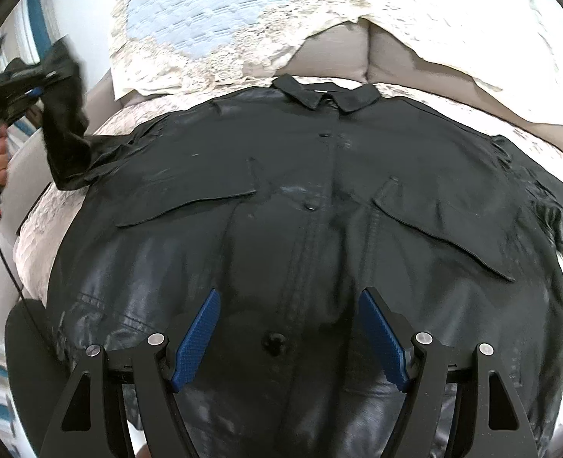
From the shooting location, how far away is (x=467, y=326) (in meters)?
0.104

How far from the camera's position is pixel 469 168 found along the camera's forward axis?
0.198 m

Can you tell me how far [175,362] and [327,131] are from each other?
265 millimetres

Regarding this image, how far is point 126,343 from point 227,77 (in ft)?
1.458

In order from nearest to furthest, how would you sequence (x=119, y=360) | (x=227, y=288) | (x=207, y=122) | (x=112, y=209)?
(x=119, y=360) < (x=227, y=288) < (x=112, y=209) < (x=207, y=122)

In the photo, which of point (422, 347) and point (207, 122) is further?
point (207, 122)

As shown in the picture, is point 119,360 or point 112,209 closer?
point 119,360

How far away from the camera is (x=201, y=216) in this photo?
0.581ft

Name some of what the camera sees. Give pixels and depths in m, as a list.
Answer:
- shirt (328, 188): 0.198 m

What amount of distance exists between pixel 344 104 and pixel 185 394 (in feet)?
1.187

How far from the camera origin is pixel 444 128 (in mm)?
245

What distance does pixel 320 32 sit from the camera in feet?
1.016

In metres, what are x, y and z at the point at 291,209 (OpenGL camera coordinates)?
(0.007, 0.015, -0.181)

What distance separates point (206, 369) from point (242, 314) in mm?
43

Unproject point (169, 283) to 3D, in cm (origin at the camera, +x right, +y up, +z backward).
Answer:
(-7.8, -3.7, -14.8)

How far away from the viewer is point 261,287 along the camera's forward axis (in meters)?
0.146

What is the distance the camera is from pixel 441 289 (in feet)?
0.405

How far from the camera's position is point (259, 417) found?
0.102 m
